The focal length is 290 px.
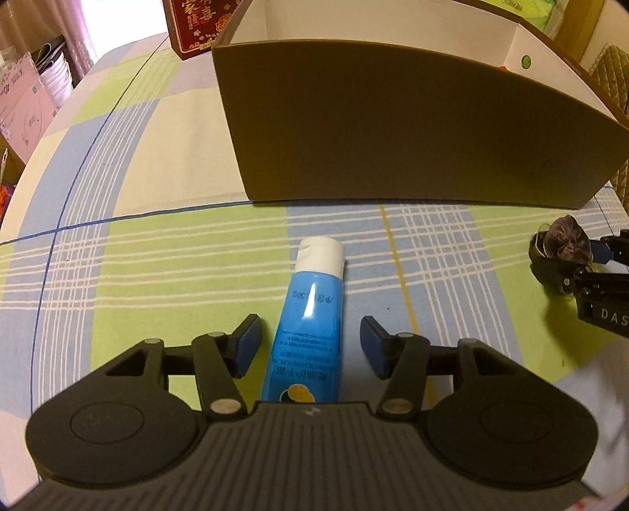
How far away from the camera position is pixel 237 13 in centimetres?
13.7

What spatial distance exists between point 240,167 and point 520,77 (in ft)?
0.566

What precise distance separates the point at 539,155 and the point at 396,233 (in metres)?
0.126

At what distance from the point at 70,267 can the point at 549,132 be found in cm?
36.9

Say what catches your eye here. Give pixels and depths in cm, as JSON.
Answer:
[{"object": "blue tube", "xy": [309, 334], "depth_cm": 13.8}]

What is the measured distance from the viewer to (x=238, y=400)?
0.063m

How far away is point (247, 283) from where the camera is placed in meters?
0.181

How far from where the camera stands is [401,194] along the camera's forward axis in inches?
7.91

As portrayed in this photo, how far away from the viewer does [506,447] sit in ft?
0.130

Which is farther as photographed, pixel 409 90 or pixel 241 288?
pixel 241 288

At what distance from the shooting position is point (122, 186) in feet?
0.710

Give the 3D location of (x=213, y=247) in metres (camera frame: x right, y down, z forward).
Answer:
(-0.067, -0.003, 0.192)

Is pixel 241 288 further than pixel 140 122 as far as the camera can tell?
No

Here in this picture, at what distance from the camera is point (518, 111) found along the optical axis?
0.407 feet

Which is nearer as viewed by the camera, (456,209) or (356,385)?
(356,385)

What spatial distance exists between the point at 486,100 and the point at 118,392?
0.195 metres

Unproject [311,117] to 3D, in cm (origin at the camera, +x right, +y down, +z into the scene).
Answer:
(-0.1, -6.9, 14.0)

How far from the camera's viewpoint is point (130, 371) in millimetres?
77
